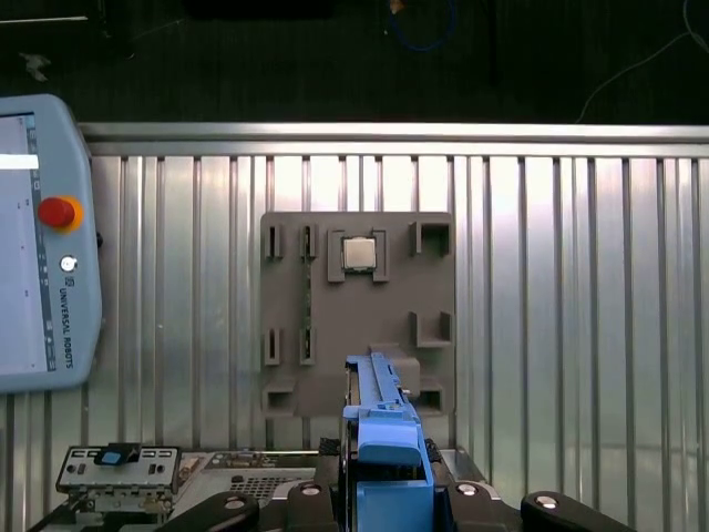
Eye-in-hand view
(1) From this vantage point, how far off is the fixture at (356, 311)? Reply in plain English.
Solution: From the viewpoint of this photo, the fixture at (356, 311) is 46.5 cm away.
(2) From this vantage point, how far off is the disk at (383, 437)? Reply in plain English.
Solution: From the viewpoint of this photo, the disk at (383, 437) is 12.3 cm away.
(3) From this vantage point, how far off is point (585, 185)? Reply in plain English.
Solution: From the viewpoint of this photo, point (585, 185) is 48.5 cm away.
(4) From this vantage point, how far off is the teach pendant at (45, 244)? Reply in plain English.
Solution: From the viewpoint of this photo, the teach pendant at (45, 244) is 43.1 cm away.
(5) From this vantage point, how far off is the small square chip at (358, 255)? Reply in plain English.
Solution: From the viewpoint of this photo, the small square chip at (358, 255) is 45.6 cm away.
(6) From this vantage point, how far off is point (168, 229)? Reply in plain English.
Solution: From the viewpoint of this photo, point (168, 229) is 47.3 cm away.
